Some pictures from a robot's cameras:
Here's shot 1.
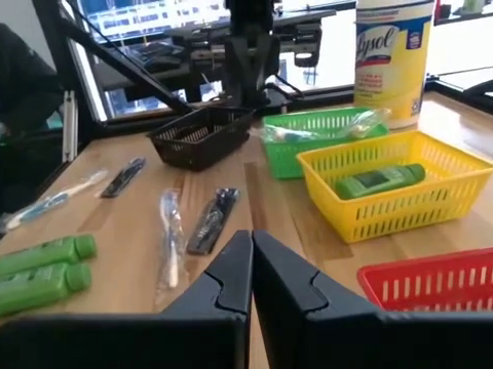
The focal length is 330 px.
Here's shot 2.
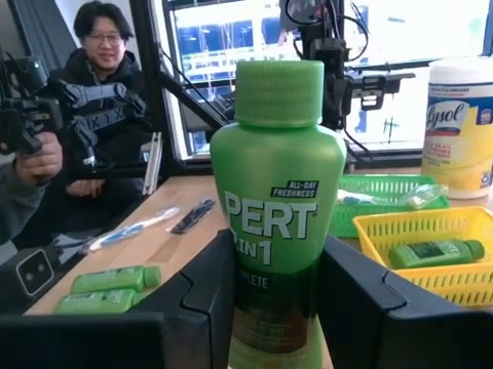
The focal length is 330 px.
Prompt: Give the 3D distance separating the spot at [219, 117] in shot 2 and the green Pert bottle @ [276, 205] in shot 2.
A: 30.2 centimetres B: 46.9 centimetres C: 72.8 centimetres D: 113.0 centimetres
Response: C: 72.8 centimetres

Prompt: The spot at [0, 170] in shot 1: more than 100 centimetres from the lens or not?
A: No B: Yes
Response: A: No

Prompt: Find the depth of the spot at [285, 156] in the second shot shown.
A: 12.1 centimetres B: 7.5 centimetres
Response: B: 7.5 centimetres

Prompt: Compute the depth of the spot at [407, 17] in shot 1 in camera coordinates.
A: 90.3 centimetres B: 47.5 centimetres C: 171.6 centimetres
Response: B: 47.5 centimetres

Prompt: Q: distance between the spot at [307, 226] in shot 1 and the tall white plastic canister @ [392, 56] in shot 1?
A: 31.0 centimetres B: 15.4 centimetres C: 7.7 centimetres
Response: A: 31.0 centimetres

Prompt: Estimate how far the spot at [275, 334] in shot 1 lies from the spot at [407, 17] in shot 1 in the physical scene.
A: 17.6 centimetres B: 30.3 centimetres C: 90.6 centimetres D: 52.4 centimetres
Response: D: 52.4 centimetres

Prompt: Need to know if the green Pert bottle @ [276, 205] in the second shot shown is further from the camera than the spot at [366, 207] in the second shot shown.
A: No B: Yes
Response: A: No

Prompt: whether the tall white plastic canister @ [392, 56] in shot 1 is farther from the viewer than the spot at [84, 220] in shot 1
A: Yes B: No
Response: A: Yes

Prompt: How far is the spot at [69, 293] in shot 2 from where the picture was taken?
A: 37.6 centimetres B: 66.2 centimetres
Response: A: 37.6 centimetres

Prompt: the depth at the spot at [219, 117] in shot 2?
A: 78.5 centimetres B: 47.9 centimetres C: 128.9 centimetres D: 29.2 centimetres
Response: A: 78.5 centimetres

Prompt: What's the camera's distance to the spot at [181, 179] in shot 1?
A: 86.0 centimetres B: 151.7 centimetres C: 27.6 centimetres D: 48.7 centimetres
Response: D: 48.7 centimetres

